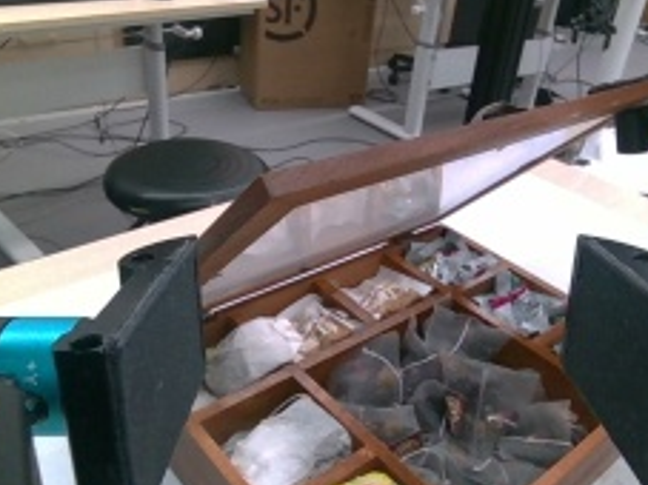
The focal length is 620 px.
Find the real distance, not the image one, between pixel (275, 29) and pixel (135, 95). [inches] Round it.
31
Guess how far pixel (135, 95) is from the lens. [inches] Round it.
81
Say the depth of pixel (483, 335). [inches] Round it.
14
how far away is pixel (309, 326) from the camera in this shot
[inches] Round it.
14
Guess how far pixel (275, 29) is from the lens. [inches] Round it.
102
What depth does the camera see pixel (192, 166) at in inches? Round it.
46
